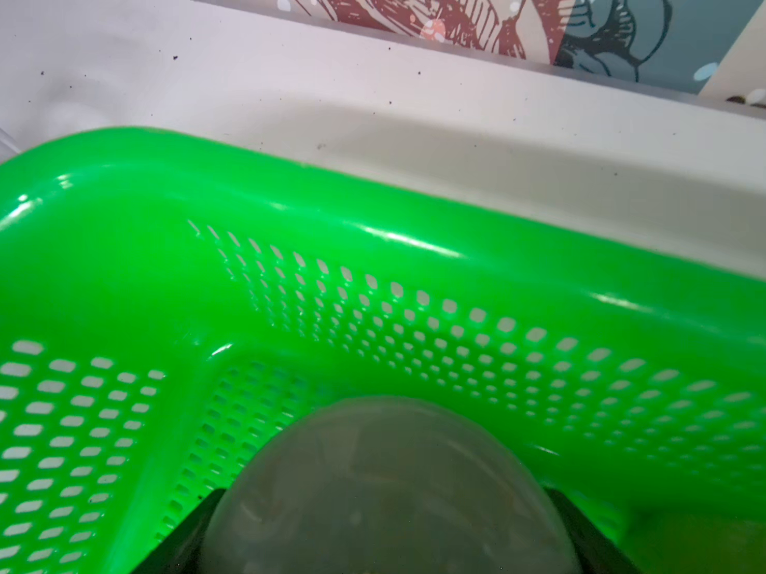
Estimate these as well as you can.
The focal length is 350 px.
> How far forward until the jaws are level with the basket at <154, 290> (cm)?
5.5 cm.
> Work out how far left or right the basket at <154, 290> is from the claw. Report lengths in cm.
Left 8.5 cm.
